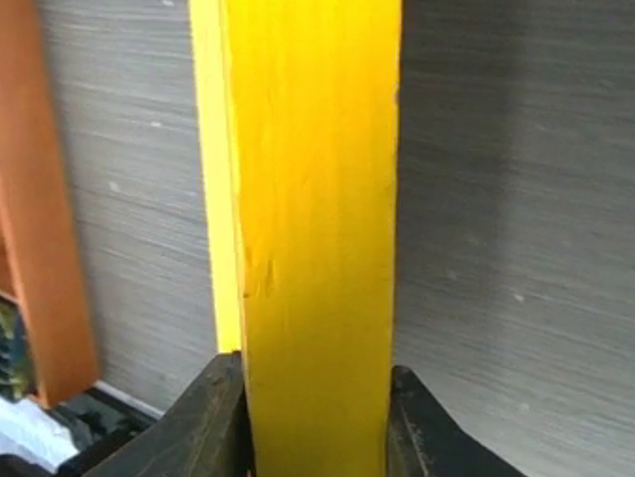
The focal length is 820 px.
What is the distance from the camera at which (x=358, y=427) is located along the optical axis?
119mm

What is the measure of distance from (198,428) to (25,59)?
469 millimetres

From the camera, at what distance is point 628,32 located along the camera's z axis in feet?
0.97

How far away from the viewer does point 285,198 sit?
0.10 m

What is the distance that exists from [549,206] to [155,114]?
0.24 metres

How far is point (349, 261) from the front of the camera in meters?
0.11

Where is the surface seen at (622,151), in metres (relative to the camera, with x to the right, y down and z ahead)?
(0.117, -0.033, 0.310)

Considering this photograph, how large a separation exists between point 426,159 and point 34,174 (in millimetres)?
292

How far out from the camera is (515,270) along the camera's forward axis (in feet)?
1.18

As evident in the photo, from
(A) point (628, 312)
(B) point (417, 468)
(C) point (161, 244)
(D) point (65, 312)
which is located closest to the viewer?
(B) point (417, 468)

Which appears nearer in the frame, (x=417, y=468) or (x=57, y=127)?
(x=417, y=468)

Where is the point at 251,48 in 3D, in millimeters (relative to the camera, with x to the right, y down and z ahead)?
(-8, -22, 97)

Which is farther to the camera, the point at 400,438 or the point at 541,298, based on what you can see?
the point at 541,298

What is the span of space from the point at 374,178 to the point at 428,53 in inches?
10.16

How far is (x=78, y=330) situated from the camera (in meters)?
0.60

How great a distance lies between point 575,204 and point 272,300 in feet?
0.81

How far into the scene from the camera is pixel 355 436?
4.70 inches

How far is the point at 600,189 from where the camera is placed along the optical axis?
0.32 m

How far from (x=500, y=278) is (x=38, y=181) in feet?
1.07

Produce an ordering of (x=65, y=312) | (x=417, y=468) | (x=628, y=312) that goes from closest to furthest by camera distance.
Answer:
1. (x=417, y=468)
2. (x=628, y=312)
3. (x=65, y=312)

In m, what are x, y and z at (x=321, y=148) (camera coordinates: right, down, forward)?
(0.001, -0.011, 0.103)

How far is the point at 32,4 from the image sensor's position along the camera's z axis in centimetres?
51.6
